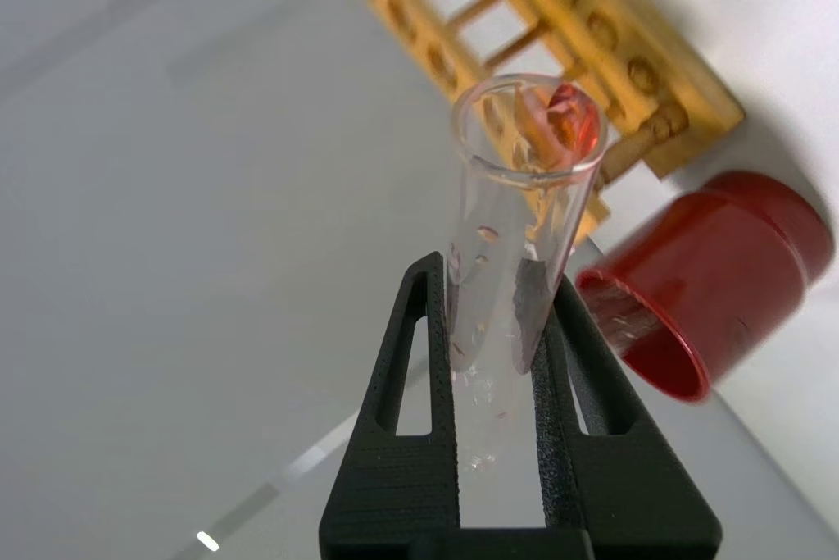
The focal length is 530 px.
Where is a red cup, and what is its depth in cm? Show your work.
Location: (702, 281)
Edge pixels: (652, 218), (767, 334)
Size in the image = sqrt((767 - 652)^2 + (334 - 218)^2) = 163 px
Actual size ≈ 7.1 cm
Distance = focal length * actual size / size in the image = 530 * 7.1 / 163 = 23.1 cm
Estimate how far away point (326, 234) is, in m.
0.43
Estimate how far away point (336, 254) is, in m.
0.43
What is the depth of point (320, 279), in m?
0.43
